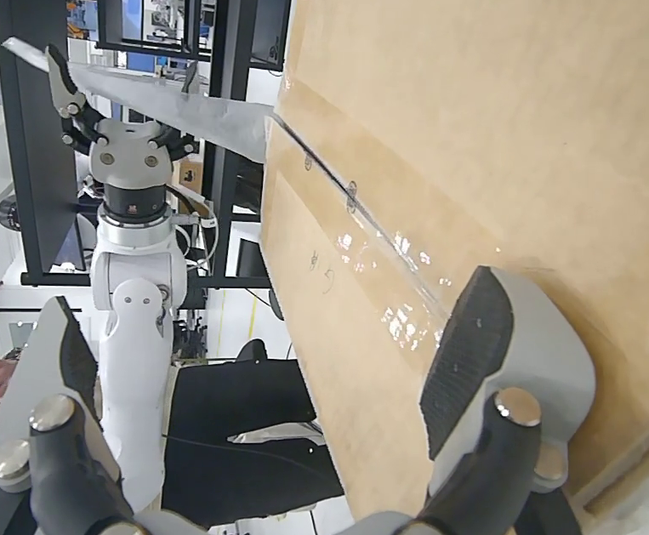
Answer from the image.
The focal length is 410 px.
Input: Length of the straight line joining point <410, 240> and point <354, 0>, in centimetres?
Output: about 13.1 centimetres
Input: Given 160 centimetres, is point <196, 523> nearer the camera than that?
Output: yes
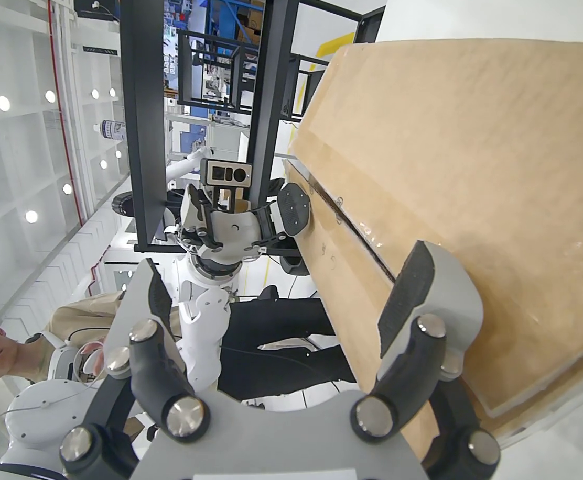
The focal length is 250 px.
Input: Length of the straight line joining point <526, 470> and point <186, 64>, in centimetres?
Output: about 166.5 centimetres
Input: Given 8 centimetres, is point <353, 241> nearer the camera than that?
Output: no
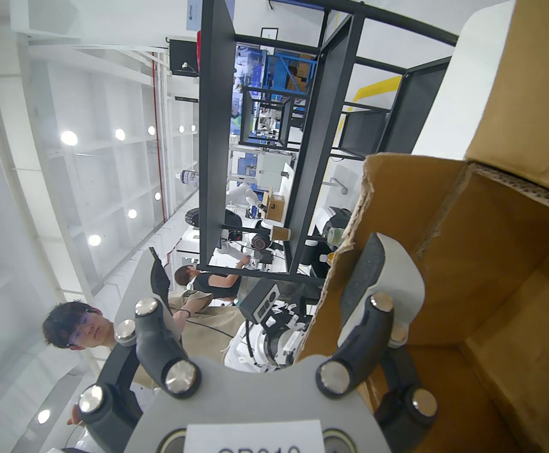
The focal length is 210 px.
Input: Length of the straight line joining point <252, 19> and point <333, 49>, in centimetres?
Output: about 285.4 centimetres
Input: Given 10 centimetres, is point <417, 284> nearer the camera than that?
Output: yes
